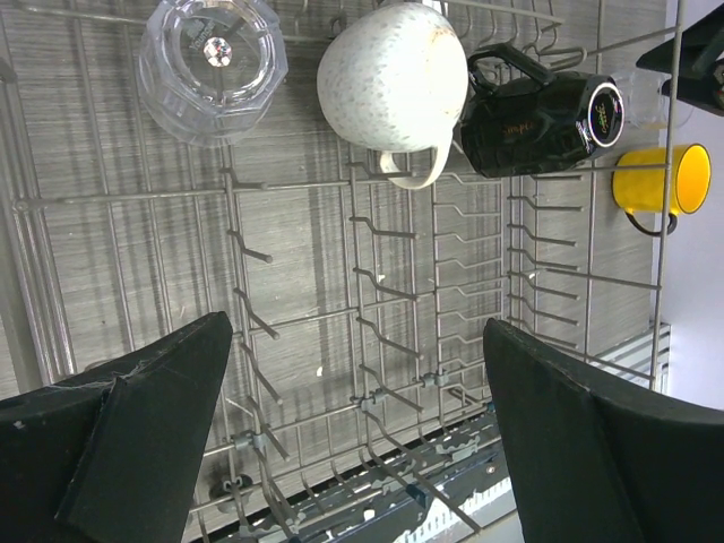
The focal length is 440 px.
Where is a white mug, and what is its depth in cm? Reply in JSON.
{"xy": [393, 72], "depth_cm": 26.9}
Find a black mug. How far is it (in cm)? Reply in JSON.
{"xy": [539, 123], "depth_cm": 34.2}
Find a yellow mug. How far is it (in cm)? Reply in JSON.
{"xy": [637, 187], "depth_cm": 58.0}
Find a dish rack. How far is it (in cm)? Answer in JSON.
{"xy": [358, 285], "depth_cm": 42.2}
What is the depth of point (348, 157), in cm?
40.0
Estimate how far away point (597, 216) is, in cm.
60.5
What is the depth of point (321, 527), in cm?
44.1
